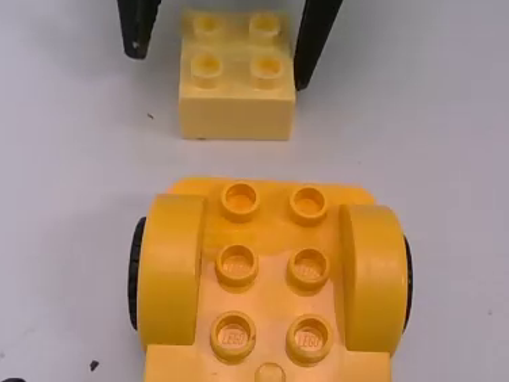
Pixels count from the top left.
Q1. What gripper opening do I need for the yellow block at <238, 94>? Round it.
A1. about 3 cm

